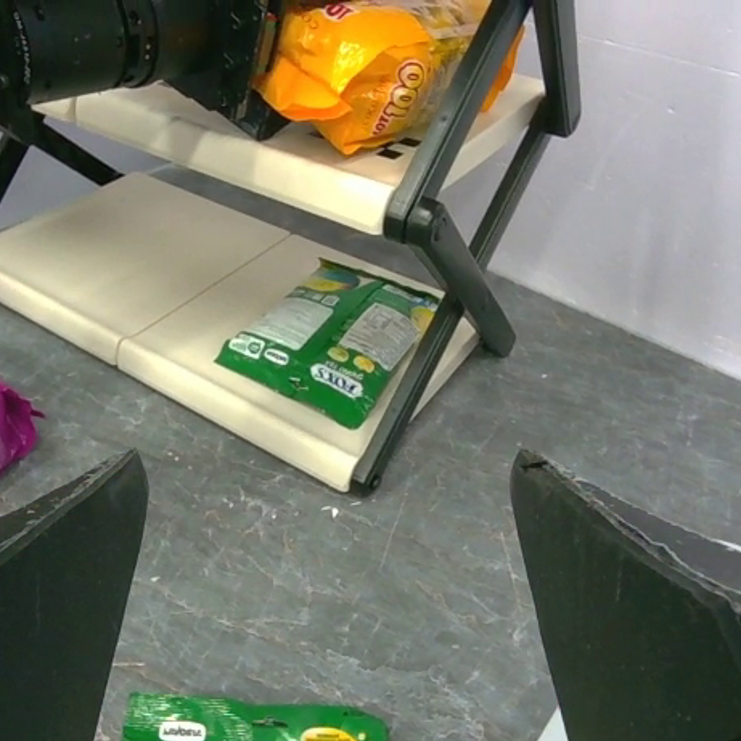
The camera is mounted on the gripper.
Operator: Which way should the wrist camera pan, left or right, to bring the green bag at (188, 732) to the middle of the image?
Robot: left
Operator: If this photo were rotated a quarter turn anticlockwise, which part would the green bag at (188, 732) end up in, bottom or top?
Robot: bottom
